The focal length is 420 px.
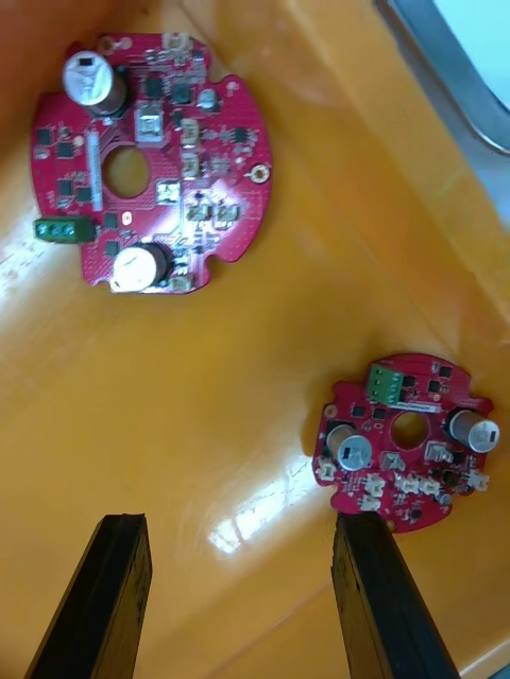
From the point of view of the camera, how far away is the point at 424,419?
0.202 m

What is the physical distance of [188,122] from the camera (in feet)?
0.470

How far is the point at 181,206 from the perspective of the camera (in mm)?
156

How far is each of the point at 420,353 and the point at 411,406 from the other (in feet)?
0.084

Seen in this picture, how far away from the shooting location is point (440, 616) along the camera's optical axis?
7.57 inches

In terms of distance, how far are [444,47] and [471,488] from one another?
19.9 centimetres

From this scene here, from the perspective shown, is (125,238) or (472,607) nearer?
(125,238)

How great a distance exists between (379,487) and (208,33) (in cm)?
20.7

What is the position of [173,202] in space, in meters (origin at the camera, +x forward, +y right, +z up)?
(0.156, -0.027, 0.048)

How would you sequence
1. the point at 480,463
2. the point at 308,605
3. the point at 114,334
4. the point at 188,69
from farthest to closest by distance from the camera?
the point at 308,605
the point at 480,463
the point at 114,334
the point at 188,69

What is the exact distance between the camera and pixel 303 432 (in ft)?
0.663

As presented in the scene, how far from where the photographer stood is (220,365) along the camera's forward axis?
18.8cm

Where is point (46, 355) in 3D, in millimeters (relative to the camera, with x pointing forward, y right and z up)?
(179, -85, -12)

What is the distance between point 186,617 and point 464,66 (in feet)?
0.968

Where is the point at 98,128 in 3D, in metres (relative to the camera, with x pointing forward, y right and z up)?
(0.152, -0.054, 0.073)

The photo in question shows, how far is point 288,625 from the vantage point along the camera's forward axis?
23.2 cm

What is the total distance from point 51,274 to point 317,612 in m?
0.222

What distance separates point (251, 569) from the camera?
0.730 ft

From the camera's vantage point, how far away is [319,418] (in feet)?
0.658

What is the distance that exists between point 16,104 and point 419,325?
0.186 metres

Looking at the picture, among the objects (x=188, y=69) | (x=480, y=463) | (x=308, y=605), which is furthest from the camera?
(x=308, y=605)

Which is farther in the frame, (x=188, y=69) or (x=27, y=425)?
(x=27, y=425)

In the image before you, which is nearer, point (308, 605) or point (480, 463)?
point (480, 463)
